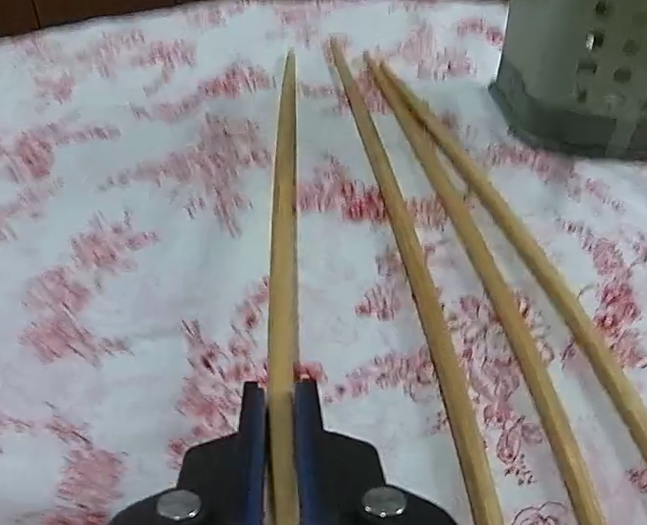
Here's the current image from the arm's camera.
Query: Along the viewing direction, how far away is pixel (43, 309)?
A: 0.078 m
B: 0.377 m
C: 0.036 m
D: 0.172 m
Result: D
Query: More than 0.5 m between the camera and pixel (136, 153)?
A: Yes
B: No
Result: B
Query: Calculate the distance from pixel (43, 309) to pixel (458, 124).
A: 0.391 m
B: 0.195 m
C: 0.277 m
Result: B
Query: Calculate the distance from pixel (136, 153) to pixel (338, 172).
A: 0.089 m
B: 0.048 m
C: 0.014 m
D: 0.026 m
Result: A
